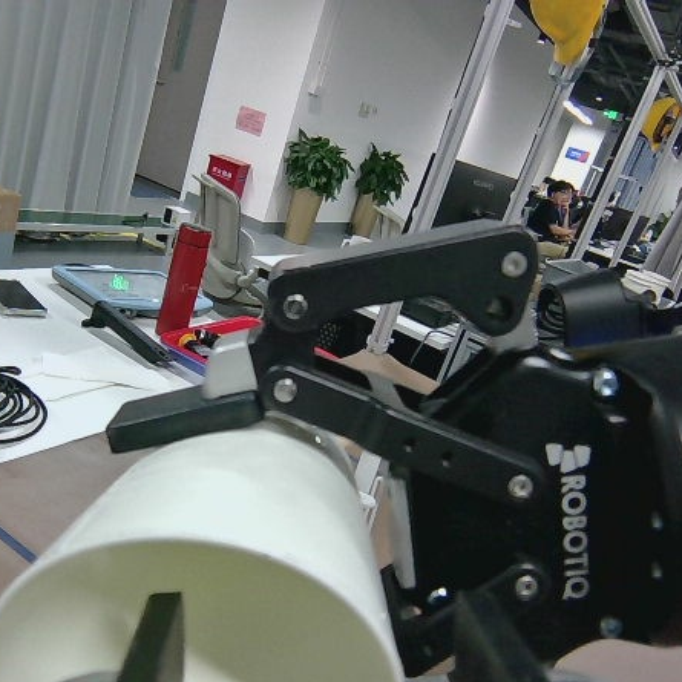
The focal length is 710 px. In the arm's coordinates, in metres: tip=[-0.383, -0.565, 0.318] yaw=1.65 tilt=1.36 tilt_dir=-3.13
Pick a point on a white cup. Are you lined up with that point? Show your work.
White cup: pixel (242, 520)
Spot straight below the gripper: (330, 625)
Gap right in the image ≈ -0.028 m
Gap up in the image ≈ -0.022 m (as if seen from straight overhead; perspective puts the point's pixel above the landing spot)
Image right, in the arm's axes = (cos(yaw), sin(yaw)) = (cos(1.65), sin(1.65)) = (-0.079, 0.997)
Image up, in the arm's axes = (-sin(yaw), cos(yaw)) = (-0.997, -0.079)
Move = gap right × image right + gap up × image up = -0.028 × (-0.079, 0.997) + (-0.022) × (-0.997, -0.079) = (0.024, -0.026) m
Target = tip + move = (-0.383, -0.565) + (0.024, -0.026) = (-0.359, -0.591) m
Length of the move = √(0.024² + (-0.026)²) = 0.035 m
Lined up (within 0.02 m)? 0.035 ≥ 0.02, so no
